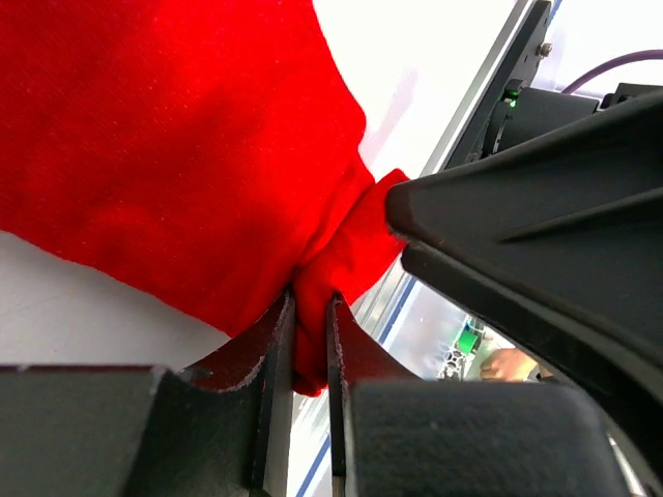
direct distance pixel (77, 259)–pixel (376, 298) (metres):
0.186
front-most of pixel (382, 40), pixel (196, 23):
pixel (196, 23)
pixel (77, 259) camera depth (metres):
0.079
pixel (381, 99) compared to pixel (89, 192), nearer:
pixel (89, 192)
distance between pixel (89, 192) and pixel (196, 23) (metres):
0.039
measured depth of pixel (376, 298) (metres):
0.246
lens-to-pixel (498, 59) distance (metres):
0.277
